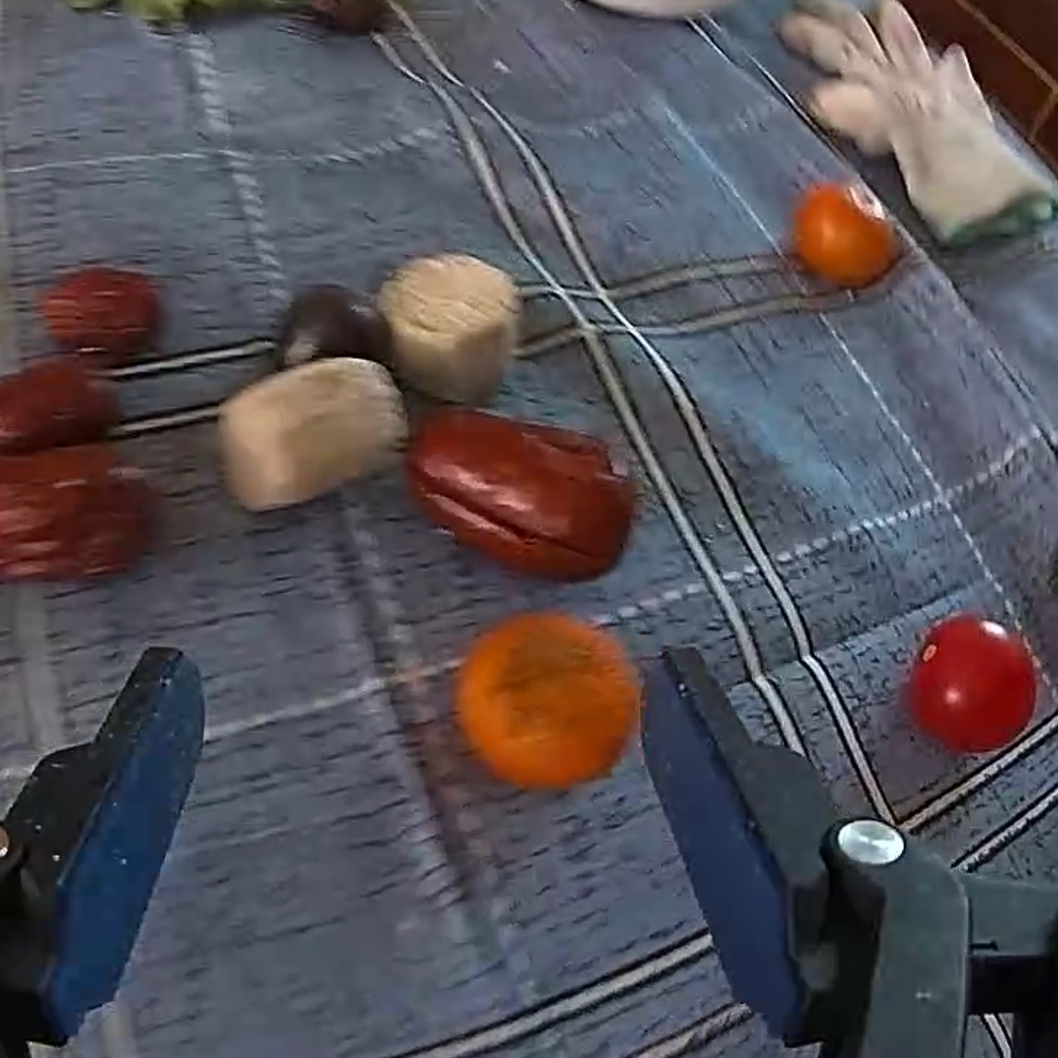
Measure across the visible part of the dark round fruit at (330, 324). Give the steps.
True size ≈ 2.3 cm
Endpoints: (280, 327), (385, 322)
Apparent size = √((385 - 280)² + (327 - 322)²) = 105 px
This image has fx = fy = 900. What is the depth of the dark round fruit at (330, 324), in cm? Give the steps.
Distance = focal length × true size / apparent size = 900 × 2.3 / 105 = 19.7 cm
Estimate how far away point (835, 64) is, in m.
0.342
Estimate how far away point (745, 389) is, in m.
0.227
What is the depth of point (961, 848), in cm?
15.7
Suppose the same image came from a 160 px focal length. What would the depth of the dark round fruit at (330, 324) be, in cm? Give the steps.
Distance = focal length × true size / apparent size = 160 × 2.3 / 105 = 3.5 cm
